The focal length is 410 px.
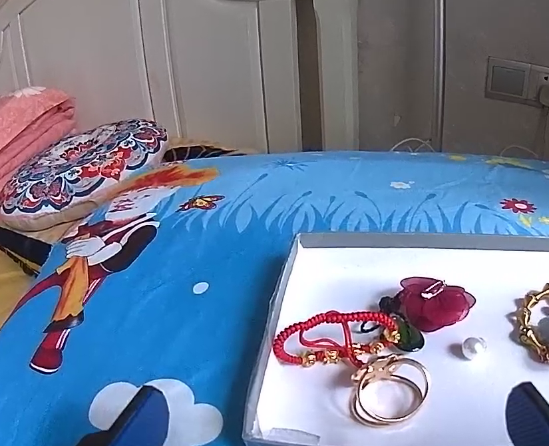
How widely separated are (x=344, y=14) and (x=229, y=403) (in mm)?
711

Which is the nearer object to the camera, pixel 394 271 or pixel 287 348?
pixel 287 348

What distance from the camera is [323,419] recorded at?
0.195 metres

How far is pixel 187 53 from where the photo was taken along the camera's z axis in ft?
2.925

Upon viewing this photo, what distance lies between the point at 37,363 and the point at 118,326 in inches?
2.85

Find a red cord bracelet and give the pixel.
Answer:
[319, 336]

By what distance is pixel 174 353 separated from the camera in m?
0.255

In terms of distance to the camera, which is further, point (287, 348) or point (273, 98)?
point (273, 98)

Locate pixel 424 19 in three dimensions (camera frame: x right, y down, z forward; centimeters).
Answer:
(27.6, -41.0, 70.1)

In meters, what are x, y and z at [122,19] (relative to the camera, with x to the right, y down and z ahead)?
(-0.399, -0.521, 0.908)

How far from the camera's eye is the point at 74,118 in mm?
1121

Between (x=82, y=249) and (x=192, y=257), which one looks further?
(x=82, y=249)

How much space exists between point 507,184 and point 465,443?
1.094 feet

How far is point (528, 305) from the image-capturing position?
234 mm

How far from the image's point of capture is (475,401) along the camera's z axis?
18.7cm

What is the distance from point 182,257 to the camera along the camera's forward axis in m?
0.349

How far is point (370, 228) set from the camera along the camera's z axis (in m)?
0.357

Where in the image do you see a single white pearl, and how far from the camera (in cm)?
(472, 347), 21.4 cm

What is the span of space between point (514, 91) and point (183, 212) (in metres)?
0.670
